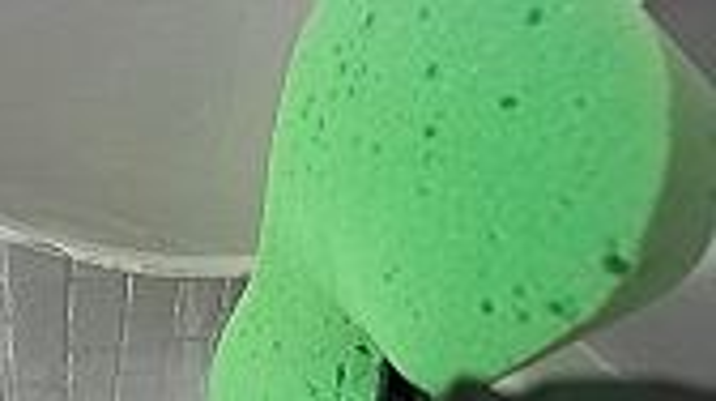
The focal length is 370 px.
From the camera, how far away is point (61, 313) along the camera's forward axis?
0.592m

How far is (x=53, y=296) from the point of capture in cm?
57.3

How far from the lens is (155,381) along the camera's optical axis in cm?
74.0

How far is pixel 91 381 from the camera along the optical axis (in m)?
0.678

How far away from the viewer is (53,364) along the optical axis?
63.0 cm

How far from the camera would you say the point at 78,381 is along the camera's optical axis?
66.7 cm

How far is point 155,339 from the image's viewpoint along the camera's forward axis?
693mm

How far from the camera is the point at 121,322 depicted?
645mm

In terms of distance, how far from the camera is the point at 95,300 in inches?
23.78

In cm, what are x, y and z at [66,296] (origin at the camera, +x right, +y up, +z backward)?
(-44.3, -14.6, -58.1)
